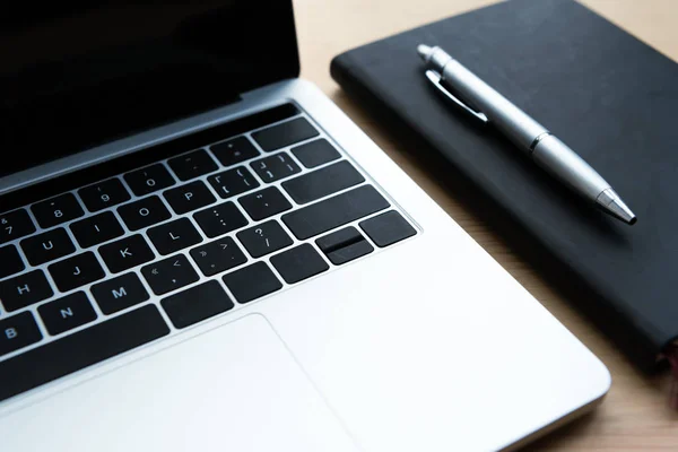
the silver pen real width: 12 mm
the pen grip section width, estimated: 12 mm
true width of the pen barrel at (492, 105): 11 mm
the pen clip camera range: 492 mm
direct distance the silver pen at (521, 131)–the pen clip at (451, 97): 44 mm
